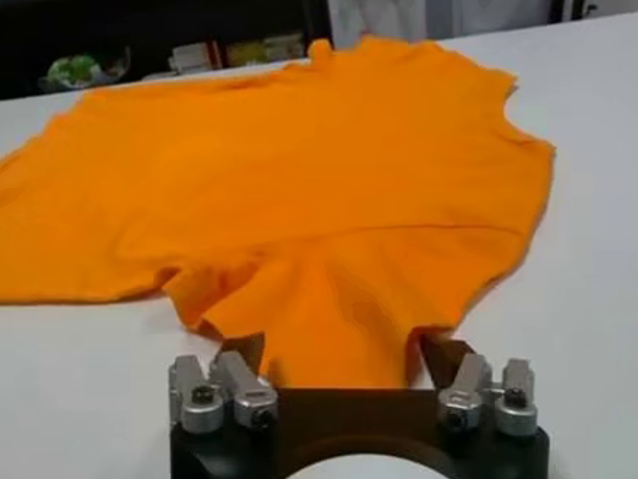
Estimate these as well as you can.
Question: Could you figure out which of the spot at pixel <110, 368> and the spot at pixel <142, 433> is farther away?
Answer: The spot at pixel <110, 368>.

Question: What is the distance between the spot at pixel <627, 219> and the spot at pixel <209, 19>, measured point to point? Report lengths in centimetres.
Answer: About 193.1cm.

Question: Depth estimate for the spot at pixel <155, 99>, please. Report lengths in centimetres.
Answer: About 58.9cm.

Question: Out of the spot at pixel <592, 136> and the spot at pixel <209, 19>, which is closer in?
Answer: The spot at pixel <592, 136>.

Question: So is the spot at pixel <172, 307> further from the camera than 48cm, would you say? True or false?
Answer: False.

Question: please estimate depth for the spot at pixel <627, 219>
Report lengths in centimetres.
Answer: About 28.3cm.

